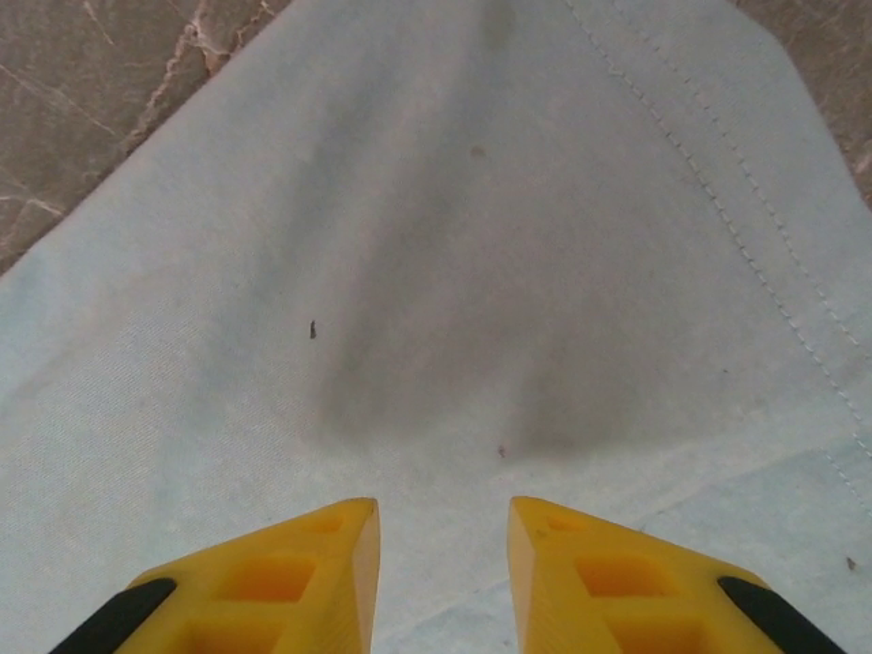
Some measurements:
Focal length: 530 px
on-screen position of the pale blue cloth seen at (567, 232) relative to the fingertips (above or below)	above
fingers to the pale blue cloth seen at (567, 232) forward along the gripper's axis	0.04 meters
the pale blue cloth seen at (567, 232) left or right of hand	right
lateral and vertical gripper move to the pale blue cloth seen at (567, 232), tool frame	0.03 meters to the right, 0.04 meters up
